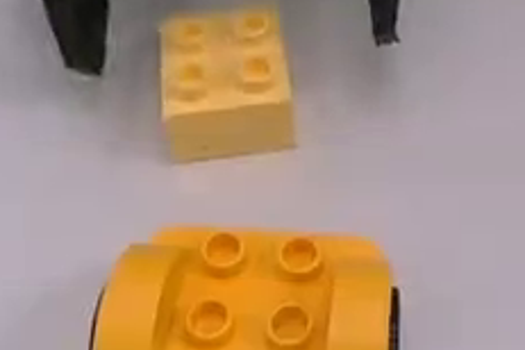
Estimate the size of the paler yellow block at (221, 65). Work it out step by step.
Physical size ≈ 3.8 cm
Edge pixels: (215, 15), (233, 155)
Size in pixels = √((233 - 215)² + (155 - 15)²) = 141 px
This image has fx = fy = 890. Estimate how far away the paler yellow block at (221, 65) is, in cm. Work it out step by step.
Depth = focal length · physical size / size in pixels = 890 · 3.8 / 141 = 24.0 cm
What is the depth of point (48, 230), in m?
0.22
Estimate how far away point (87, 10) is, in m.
0.23
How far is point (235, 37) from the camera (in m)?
0.23
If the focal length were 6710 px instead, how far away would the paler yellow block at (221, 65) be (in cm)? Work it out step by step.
Depth = focal length · physical size / size in pixels = 6710 · 3.8 / 141 = 180.8 cm
